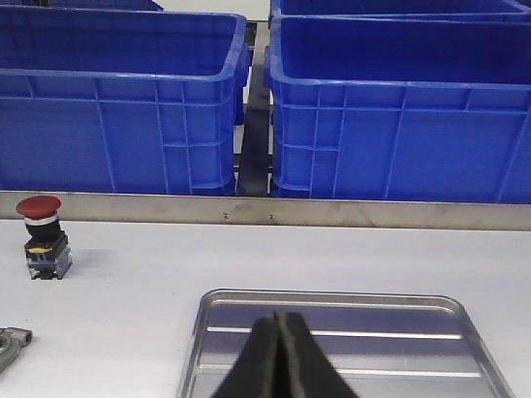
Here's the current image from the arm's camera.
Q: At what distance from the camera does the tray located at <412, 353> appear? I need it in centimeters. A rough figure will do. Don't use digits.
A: Thirty-nine centimetres
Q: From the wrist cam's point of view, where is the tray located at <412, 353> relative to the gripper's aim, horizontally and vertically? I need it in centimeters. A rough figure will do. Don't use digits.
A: Right eleven centimetres, down sixteen centimetres
